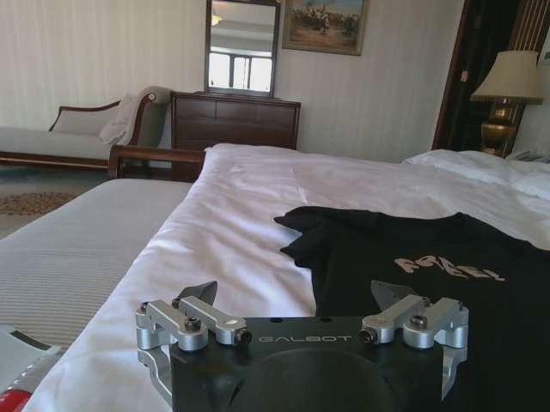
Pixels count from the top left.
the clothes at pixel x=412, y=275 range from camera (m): 0.50
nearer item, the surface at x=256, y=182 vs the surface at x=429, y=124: surface at x=256, y=182
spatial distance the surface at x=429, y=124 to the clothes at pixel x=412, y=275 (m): 3.62
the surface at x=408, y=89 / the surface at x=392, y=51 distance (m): 0.43
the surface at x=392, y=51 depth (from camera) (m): 3.41
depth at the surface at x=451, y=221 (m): 0.65
